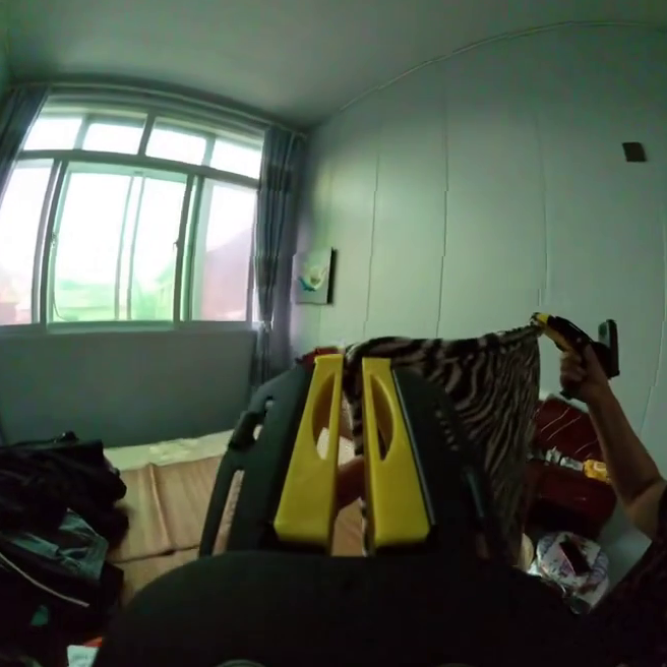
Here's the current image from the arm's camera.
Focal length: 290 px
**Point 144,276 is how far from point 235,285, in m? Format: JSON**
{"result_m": 1.00}

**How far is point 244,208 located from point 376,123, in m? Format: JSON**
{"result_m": 1.70}

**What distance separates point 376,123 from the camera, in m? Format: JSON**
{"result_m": 2.30}

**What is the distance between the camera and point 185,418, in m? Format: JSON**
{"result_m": 2.67}

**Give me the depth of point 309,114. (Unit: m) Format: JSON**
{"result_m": 2.83}

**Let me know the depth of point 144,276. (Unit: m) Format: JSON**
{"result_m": 2.51}

